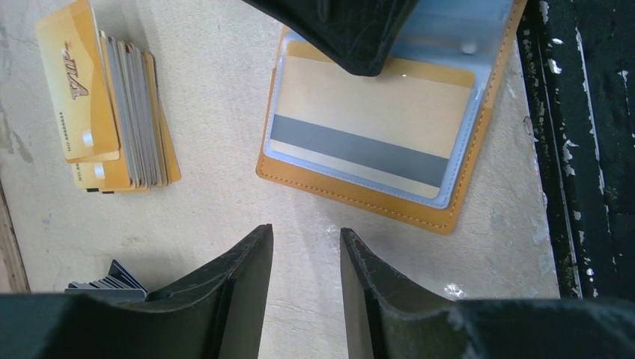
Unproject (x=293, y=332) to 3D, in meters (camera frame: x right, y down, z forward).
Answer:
(-0.018, 0.090, 0.193)

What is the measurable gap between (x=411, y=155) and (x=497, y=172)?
1.44 inches

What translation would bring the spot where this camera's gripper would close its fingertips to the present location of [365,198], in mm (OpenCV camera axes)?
(28, -16, 7)

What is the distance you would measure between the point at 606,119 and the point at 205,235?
210 mm

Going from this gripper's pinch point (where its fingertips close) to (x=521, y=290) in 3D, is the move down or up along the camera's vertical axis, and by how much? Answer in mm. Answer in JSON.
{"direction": "down", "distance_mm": 23}

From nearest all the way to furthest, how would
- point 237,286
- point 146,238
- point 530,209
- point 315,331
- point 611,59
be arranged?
point 237,286, point 611,59, point 530,209, point 315,331, point 146,238

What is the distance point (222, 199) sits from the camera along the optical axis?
0.649 feet

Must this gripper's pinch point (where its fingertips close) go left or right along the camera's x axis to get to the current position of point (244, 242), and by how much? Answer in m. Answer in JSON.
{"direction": "left", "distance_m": 0.021}

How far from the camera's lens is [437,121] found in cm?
13.7

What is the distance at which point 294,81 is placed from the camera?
15.7cm

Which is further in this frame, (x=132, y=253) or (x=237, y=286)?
(x=132, y=253)

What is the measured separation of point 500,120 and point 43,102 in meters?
0.324

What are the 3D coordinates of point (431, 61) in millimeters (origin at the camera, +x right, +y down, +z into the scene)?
(46, -51, 134)

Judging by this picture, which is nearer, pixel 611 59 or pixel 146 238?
pixel 611 59

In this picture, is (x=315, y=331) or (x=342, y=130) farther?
(x=315, y=331)

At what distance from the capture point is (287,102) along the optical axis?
0.160 m

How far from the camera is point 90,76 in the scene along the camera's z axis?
183 mm

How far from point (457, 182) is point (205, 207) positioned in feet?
0.489

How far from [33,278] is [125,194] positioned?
0.175 metres

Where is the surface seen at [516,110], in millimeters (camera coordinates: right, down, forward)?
(79, -29, 130)

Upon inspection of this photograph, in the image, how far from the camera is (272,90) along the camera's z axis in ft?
0.546

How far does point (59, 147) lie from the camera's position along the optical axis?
0.257m

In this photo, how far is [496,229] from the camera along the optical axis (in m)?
0.140

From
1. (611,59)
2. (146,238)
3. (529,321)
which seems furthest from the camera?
(146,238)

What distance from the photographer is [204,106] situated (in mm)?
192

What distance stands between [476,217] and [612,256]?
1.94 inches

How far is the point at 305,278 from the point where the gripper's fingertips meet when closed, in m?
0.046
